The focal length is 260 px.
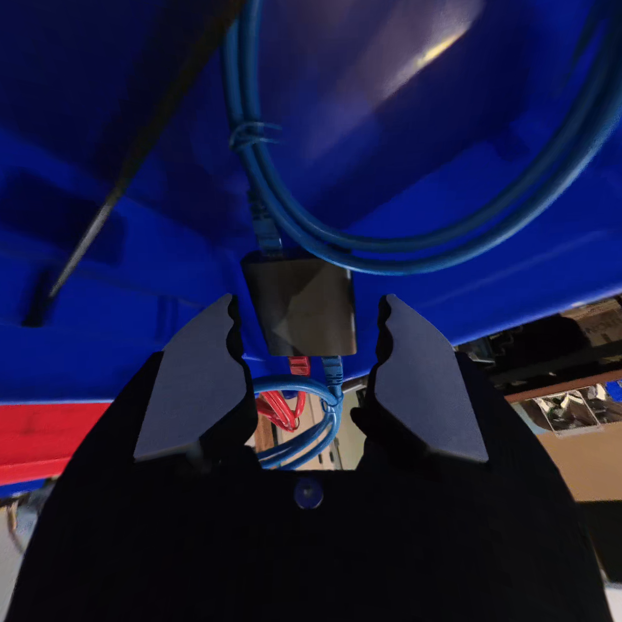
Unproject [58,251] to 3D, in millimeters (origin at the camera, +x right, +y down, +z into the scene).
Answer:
(-103, -24, 107)

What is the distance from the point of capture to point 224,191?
5.62 inches

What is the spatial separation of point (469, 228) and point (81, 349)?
0.502 ft

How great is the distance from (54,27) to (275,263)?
9.9 centimetres

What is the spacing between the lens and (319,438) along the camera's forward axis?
15.608 feet

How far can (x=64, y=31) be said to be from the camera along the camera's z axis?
0.083 meters

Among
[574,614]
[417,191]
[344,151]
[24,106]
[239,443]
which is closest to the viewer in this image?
[574,614]

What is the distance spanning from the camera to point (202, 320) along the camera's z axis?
104 millimetres

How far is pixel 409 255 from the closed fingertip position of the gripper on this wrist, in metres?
0.062

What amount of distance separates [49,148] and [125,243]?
0.043m

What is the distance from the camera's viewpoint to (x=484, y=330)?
13.2 centimetres

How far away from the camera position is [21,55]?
8.5 centimetres

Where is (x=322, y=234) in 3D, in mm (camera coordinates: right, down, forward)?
(5, -29, 100)

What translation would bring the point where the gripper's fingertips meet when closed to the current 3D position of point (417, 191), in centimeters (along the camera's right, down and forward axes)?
(6.8, -6.7, 1.9)

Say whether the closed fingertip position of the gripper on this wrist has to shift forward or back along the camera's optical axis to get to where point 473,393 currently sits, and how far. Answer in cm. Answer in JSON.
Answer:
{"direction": "back", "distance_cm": 7.0}

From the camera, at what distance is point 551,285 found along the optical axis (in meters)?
0.119

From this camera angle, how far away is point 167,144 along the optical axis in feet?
0.382

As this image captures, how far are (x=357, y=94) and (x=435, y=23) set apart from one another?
34 mm

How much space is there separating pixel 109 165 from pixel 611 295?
8.90 inches

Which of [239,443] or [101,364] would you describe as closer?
[239,443]

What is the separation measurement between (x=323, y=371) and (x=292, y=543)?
13.3cm

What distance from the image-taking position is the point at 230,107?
3.19 inches

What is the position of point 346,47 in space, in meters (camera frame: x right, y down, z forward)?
(0.014, -0.101, 0.100)

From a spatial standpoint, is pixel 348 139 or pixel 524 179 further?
pixel 348 139

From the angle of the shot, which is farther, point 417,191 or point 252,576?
point 417,191

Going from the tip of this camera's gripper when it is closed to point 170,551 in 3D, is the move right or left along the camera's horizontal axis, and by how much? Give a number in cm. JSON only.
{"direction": "left", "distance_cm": 2.2}

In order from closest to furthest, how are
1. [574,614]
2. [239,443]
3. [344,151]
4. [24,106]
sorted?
[574,614] → [239,443] → [24,106] → [344,151]
